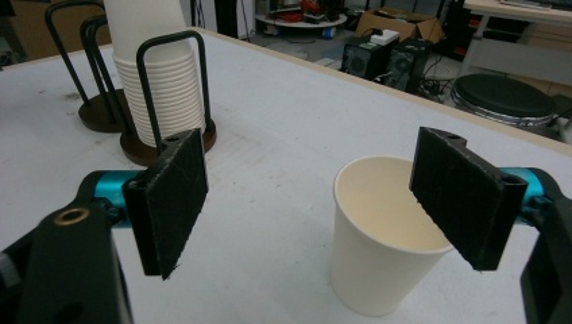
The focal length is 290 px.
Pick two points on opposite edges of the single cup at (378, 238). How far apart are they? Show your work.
Real size ≈ 8.6 cm
Edge pixels: (344, 167), (405, 294)
Size in the image = √((405 - 344)² + (294 - 167)²) = 141 px
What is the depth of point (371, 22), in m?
2.517
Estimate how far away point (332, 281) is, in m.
0.213
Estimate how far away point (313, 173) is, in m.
0.314
